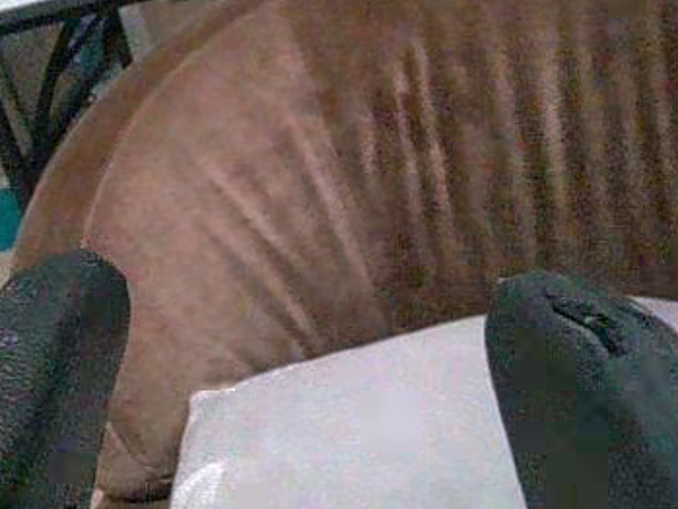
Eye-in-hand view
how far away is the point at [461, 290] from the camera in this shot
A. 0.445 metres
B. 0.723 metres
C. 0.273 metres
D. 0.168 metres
B
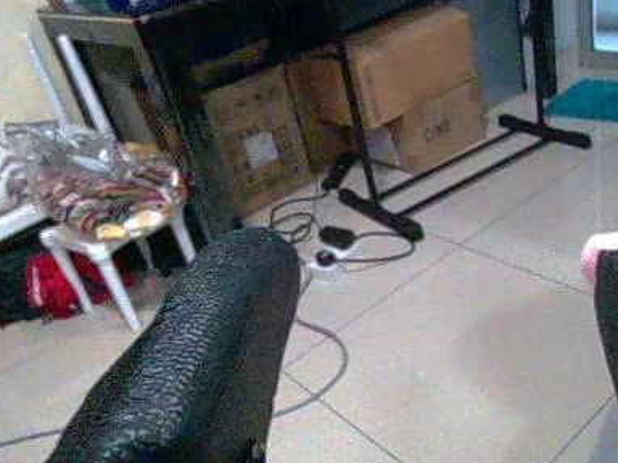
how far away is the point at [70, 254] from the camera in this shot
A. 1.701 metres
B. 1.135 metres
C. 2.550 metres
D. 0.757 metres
A
